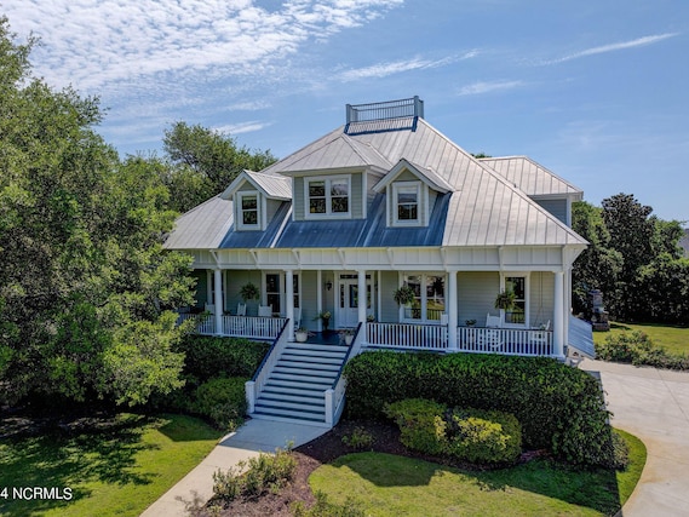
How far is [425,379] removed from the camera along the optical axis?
46.7ft

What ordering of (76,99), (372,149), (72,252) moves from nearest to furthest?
(72,252)
(76,99)
(372,149)

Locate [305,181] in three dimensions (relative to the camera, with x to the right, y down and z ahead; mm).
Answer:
(-1488, -2990, 18538)

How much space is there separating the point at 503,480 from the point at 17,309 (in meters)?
12.9

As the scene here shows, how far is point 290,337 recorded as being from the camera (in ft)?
59.1

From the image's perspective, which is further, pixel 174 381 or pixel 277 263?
pixel 277 263

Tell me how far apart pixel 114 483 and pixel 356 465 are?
5752mm

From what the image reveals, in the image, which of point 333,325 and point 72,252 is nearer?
point 72,252

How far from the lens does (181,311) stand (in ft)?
71.2

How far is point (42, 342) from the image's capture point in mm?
12242

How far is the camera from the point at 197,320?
18833 mm

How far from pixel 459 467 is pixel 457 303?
6182 millimetres

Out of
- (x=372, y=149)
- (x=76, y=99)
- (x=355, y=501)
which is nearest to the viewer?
(x=355, y=501)

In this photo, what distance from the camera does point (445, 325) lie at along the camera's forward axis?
53.6 ft

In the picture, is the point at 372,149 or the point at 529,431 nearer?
the point at 529,431

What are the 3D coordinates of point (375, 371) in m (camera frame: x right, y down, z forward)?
(0.98, 3.48, 14.84)

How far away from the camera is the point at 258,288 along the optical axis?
833 inches

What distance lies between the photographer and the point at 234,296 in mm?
21792

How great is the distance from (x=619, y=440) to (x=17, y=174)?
1676cm

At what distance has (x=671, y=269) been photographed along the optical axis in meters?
32.3

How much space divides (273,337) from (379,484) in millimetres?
8288

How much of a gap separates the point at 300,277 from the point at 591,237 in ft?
76.4

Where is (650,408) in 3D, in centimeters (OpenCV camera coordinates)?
(1047, 513, 1626)
